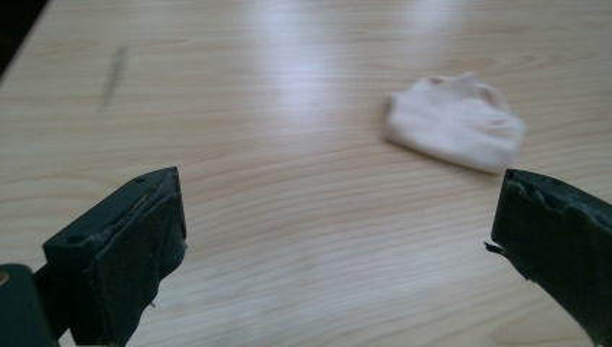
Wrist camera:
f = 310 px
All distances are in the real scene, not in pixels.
- point 224,217 ↔ point 517,206 distance: 5.3 inches
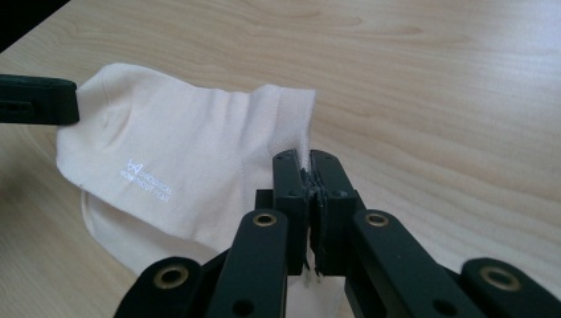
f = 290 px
- point 189,54 ↔ point 326,119 distance: 6.3 inches
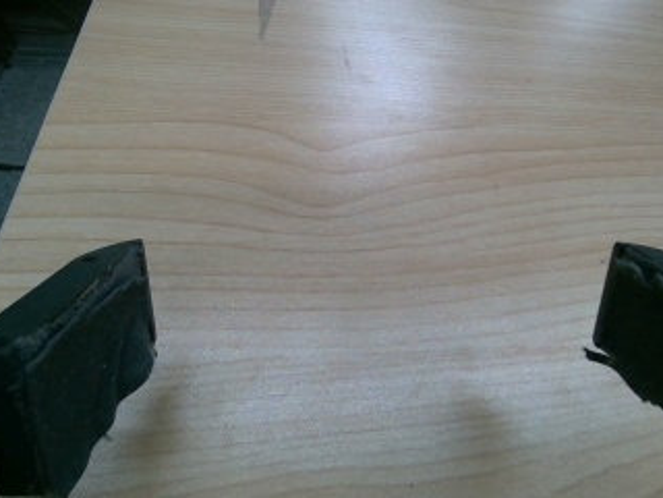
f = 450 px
- point 624,465 ↔ point 597,378 distance: 0.8 inches
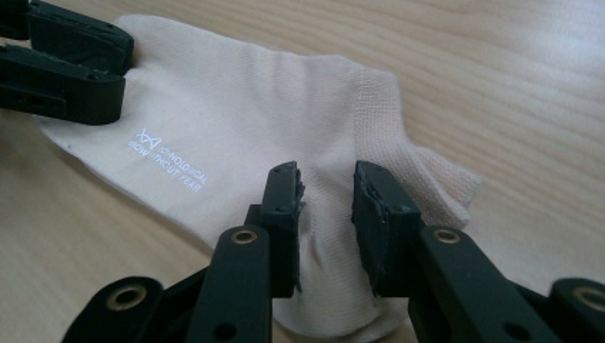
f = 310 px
- point 113,277 ↔ point 525,162 distance: 6.2 inches
